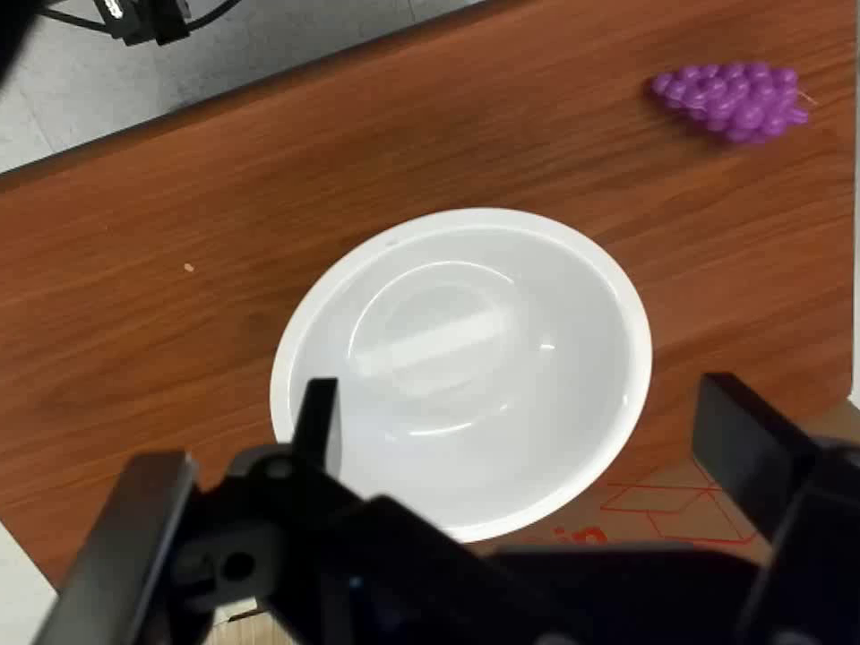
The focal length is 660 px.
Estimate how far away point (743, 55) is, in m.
0.378
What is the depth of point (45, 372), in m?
0.417
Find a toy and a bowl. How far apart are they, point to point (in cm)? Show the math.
Toy: at (734, 100), depth ~ 35.7 cm
Bowl: at (586, 376), depth ~ 40.6 cm
Difference across the image ~ 16.8 cm
Depth difference = 40.6 - 35.7 = 4.9 cm
Distance = sqrt(difference across the image**2 + depth difference**2) = sqrt(16.8**2 + 4.9**2) = 17.5 cm
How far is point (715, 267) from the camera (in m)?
0.437
